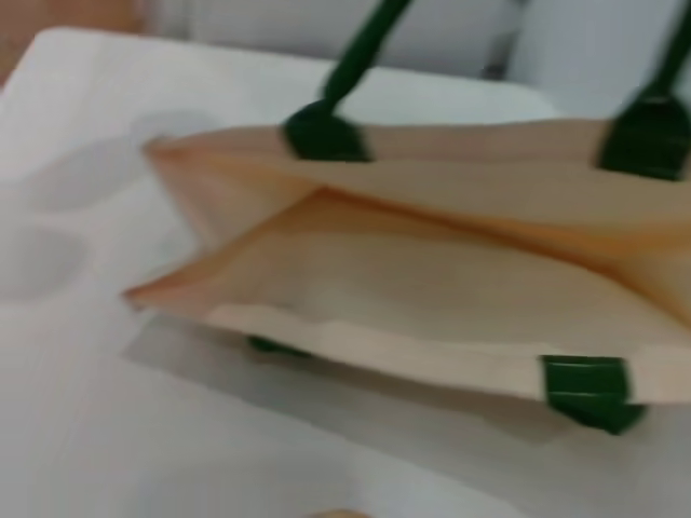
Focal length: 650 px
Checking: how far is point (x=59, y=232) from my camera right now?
17.1 inches
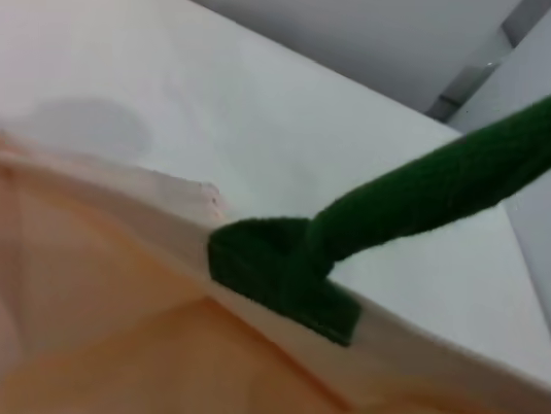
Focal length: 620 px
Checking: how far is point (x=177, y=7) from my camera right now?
17.7 inches
